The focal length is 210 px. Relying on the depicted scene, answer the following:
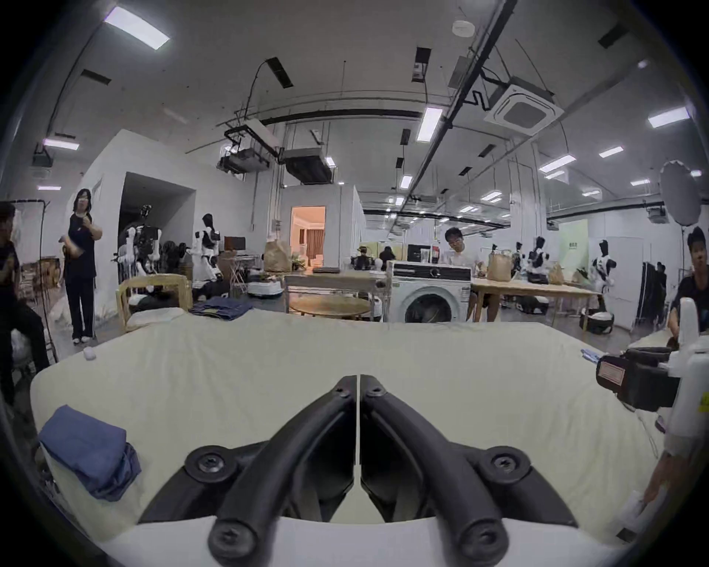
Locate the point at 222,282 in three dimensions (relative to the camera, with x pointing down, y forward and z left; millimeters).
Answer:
(-29, 3224, 2308)

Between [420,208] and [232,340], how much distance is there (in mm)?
8618

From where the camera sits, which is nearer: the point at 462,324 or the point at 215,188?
the point at 462,324

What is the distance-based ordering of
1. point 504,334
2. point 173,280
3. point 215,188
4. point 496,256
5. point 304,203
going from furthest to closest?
point 304,203, point 215,188, point 496,256, point 173,280, point 504,334

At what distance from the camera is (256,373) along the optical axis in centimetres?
46.8

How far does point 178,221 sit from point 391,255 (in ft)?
18.82

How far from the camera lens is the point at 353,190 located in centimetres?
609.6

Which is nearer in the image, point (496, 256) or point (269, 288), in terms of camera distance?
point (496, 256)

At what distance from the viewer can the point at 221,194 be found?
4.45m

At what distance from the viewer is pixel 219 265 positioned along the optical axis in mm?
3976

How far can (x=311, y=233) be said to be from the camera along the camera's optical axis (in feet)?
21.81

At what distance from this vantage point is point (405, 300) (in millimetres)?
1416

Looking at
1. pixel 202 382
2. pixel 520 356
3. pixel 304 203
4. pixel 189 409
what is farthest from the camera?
pixel 304 203

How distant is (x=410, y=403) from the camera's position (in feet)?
1.32

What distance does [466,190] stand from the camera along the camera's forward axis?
7.38 metres

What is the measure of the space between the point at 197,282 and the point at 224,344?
134.10 inches

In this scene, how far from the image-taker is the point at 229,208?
4808 millimetres

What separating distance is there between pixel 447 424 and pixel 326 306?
5.074 ft

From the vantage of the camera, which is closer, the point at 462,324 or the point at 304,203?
the point at 462,324

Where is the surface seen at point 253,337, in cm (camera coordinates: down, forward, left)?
(19.1, 67.7, 36.1)

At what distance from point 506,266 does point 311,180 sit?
575.7 cm

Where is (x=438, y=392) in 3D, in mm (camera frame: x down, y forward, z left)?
(259, 433, -200)

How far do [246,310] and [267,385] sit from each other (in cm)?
65.8
